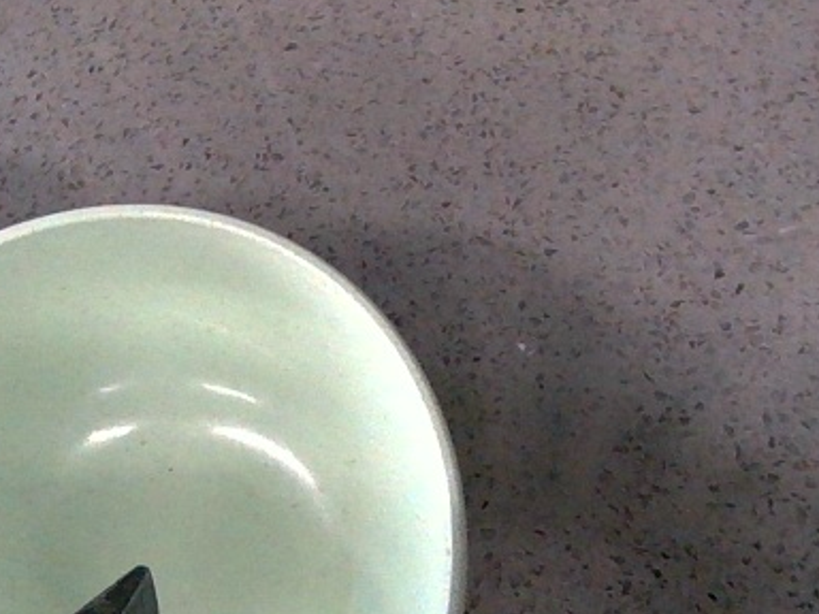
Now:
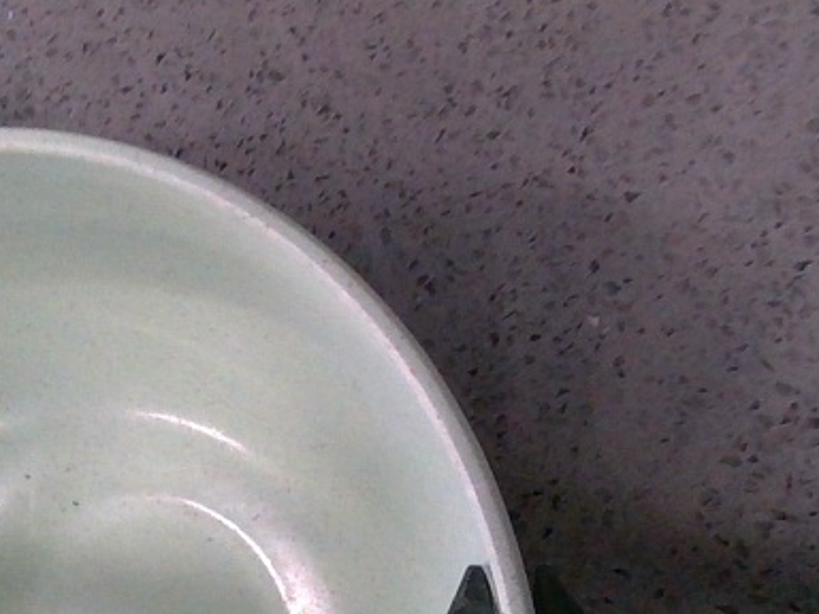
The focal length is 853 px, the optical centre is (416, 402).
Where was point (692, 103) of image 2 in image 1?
[597, 180]
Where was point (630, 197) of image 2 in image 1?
[549, 252]
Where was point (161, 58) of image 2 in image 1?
[186, 142]
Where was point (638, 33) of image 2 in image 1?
[557, 125]
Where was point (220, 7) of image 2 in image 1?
[233, 101]
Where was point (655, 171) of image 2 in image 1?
[569, 233]
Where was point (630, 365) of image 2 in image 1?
[547, 379]
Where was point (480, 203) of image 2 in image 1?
[436, 257]
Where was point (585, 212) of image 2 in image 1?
[515, 263]
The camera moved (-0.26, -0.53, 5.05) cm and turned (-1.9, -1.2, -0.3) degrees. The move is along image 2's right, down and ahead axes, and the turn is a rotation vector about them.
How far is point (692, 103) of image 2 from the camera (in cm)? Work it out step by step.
Same point in image 1: (597, 180)
Lens distortion: small
Corrected for the turn = (597, 180) rotated by (1.9, 1.2, 0.3) degrees = (619, 149)
Shift in x = 619 - 692 = -73 px
Pixels from centre = 619 - 416 = 203 px
Depth = (focal length * move right - pixels from centre * move ahead) / shift = (853 * (-0.26) - 203 * 5.05) / (-73) = (-221.78 - 1025.15) / (-73) = -1246.93 / (-73) = 17.1 cm
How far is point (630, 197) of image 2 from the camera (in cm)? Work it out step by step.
Same point in image 1: (549, 252)
Lens distortion: small
Corrected for the turn = (549, 252) rotated by (1.9, 1.2, 0.3) degrees = (569, 223)
Shift in x = 569 - 630 = -61 px
Pixels from centre = 569 - 416 = 153 px
Depth = (focal length * move right - pixels from centre * move ahead) / shift = (853 * (-0.26) - 153 * 5.05) / (-61) = (-221.78 - 772.65) / (-61) = -994.43 / (-61) = 16.3 cm
